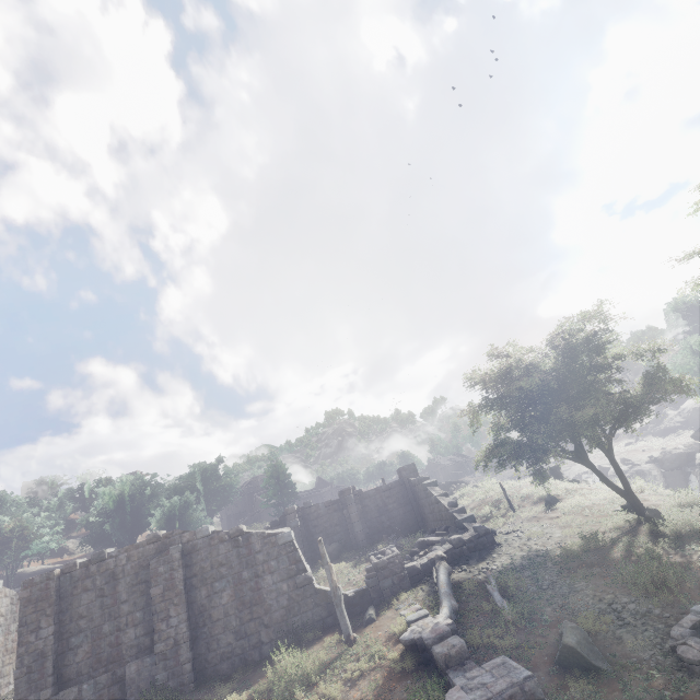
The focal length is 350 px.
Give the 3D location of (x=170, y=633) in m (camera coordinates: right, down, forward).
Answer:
(-7.30, 11.51, 14.20)

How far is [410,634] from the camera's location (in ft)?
35.8

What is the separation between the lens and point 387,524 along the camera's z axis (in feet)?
83.3

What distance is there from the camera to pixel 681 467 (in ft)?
131

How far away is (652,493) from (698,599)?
1215cm

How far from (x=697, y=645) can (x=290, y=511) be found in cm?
2116

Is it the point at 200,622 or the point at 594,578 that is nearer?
the point at 594,578

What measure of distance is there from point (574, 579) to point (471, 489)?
25.2 meters

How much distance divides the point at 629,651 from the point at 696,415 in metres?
70.6

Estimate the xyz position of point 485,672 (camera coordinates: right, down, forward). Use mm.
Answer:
(2818, 6719, 7301)

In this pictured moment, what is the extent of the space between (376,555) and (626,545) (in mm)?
10121

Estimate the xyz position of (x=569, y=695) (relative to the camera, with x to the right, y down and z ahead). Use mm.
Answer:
(4863, 7653, 7762)

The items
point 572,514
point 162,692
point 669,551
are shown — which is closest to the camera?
point 669,551

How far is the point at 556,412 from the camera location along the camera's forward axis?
15008mm

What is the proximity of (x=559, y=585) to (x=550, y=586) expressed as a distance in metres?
0.30

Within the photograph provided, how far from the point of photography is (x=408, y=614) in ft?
42.6

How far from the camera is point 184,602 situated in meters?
14.7

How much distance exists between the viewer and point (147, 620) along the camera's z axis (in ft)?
48.1

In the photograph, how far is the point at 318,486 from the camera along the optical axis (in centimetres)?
7488

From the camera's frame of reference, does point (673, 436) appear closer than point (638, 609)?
No

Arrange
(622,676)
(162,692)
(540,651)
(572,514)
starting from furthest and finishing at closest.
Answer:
(572,514) > (162,692) > (540,651) > (622,676)

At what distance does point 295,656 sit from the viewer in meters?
13.6

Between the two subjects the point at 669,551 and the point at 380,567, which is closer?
the point at 669,551
